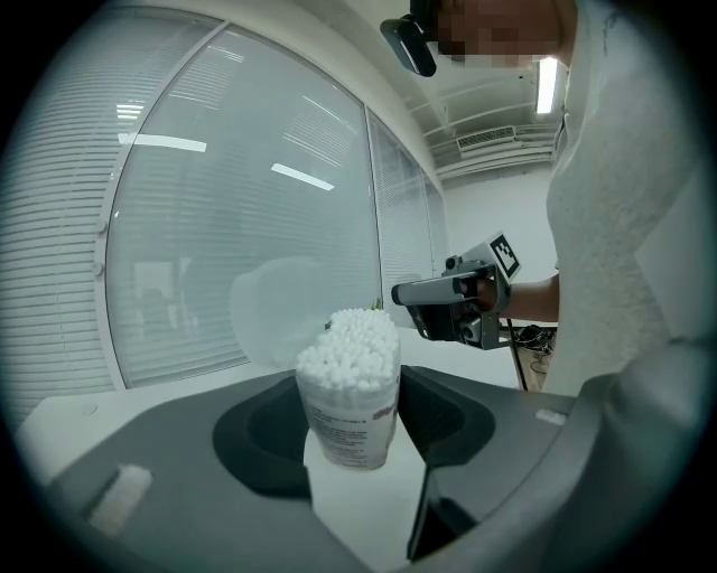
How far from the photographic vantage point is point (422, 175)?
1753 millimetres

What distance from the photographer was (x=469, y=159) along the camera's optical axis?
1.956 m

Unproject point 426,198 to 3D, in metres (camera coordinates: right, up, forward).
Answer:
(0.783, 1.011, 1.744)

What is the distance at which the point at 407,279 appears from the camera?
1208 millimetres

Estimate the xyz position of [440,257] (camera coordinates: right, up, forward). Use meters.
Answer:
(1.077, 0.370, 2.063)

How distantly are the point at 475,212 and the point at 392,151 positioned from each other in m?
2.044

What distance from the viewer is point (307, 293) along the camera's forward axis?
0.594 metres

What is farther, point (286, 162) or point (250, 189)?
point (286, 162)

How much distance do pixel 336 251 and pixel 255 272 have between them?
1.127 feet

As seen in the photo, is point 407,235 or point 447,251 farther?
point 447,251

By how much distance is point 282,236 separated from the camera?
520mm

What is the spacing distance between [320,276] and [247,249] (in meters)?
0.284

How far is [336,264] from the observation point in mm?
703

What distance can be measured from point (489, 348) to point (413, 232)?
1334 mm

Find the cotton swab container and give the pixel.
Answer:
(350,409)

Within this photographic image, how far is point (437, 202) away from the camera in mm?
2197

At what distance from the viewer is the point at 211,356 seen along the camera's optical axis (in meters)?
0.343

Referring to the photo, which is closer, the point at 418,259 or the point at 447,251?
the point at 418,259
